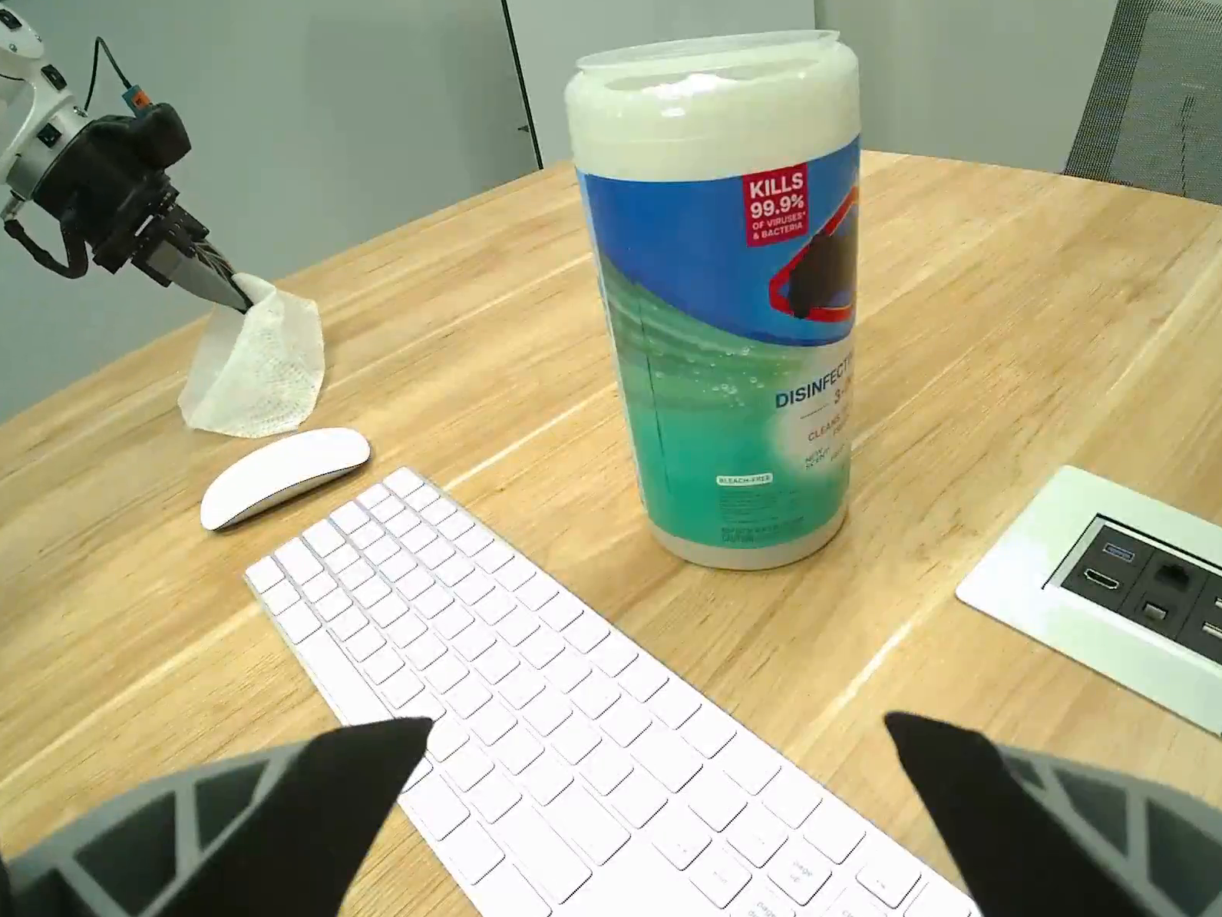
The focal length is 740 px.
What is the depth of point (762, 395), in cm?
29.0
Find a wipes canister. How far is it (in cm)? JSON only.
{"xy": [717, 144], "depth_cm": 23.0}
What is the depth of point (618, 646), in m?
0.324
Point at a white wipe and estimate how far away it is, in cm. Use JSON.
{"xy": [260, 361], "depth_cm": 54.2}
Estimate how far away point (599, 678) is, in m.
0.313
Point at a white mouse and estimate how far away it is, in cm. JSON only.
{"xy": [301, 461], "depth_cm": 46.3}
